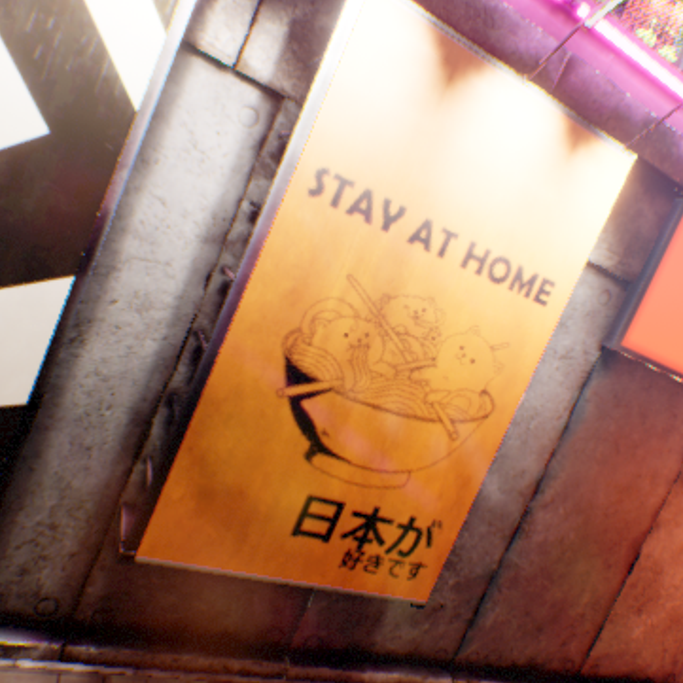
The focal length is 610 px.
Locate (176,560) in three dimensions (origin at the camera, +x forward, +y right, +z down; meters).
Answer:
(4.65, -1.21, 1.64)

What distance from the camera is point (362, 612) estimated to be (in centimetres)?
618

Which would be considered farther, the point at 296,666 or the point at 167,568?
the point at 296,666

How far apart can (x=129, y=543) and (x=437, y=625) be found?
3679 millimetres

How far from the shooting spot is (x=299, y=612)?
19.5 ft

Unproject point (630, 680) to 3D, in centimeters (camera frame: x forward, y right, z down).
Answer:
(795, 392, 457)

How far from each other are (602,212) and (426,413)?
7.43 ft

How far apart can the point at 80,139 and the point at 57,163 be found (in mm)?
197

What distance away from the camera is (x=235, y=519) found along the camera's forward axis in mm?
4707

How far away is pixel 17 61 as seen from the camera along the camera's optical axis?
11.5 ft

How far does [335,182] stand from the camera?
423 cm

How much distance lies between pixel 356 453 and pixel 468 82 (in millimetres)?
2942

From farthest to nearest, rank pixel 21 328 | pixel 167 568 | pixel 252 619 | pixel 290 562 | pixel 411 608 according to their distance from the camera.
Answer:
1. pixel 411 608
2. pixel 252 619
3. pixel 167 568
4. pixel 290 562
5. pixel 21 328

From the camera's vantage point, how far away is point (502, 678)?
23.0 feet

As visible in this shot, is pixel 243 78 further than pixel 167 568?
No

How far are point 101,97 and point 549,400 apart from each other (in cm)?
486

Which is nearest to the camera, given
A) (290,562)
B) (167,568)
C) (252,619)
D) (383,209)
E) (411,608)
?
(383,209)

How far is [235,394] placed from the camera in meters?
4.43

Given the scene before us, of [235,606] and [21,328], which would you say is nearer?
[21,328]

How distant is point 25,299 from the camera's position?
3.86 m

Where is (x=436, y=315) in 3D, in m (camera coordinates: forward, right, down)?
(4.75, 0.76, -0.21)

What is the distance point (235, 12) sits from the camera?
4326 mm

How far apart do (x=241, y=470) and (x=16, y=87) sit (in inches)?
111
